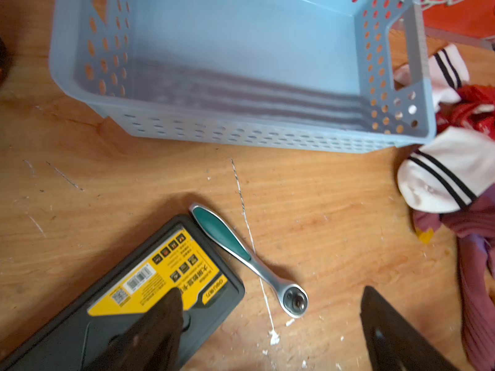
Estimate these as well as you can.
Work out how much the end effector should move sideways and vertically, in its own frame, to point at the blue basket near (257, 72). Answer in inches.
left by 0.6 in, up by 3.3 in
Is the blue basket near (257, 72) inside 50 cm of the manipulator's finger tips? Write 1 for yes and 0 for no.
1
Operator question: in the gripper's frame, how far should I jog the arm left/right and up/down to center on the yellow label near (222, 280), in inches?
left by 1.6 in, down by 2.4 in
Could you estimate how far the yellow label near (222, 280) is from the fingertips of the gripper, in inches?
3.7 in
